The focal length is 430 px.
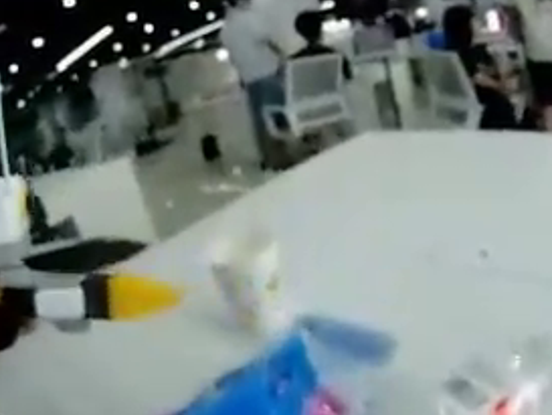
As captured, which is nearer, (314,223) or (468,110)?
(314,223)

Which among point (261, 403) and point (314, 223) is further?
point (314, 223)

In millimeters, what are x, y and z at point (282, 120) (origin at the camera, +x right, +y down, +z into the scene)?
(43, -648, 3144)

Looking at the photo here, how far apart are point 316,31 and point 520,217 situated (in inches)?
106.47

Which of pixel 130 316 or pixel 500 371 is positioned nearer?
pixel 500 371

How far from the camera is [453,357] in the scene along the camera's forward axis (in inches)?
11.88

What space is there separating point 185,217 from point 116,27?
309.1 cm

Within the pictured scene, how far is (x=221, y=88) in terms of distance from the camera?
5394mm

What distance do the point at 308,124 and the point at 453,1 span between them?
1.431 metres

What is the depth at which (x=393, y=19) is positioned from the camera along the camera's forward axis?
10.632 feet

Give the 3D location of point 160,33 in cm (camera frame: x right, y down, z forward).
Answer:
(-147.6, -231.3, 515.4)

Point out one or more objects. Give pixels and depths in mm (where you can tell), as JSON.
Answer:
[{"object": "paper cup", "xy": [247, 284], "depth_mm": 389}, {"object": "clear bottle", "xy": [506, 385]}]

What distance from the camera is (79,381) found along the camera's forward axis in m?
0.397

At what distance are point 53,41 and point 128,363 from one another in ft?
18.354

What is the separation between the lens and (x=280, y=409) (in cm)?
25.0

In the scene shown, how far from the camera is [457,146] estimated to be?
844 millimetres

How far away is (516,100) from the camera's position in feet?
7.227

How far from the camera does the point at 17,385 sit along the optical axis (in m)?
0.416
